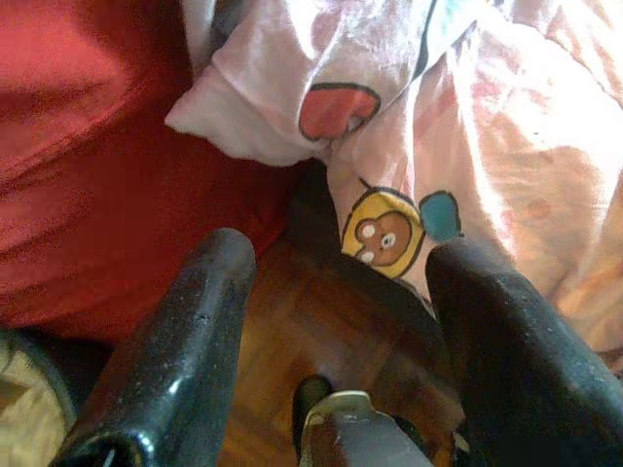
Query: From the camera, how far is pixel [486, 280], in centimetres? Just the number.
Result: 7.6
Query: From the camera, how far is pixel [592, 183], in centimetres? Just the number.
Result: 26.0
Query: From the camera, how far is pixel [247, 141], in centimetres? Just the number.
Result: 27.1
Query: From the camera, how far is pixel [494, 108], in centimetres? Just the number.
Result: 27.0
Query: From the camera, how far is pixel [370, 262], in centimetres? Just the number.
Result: 30.7
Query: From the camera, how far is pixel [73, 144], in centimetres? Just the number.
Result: 22.7
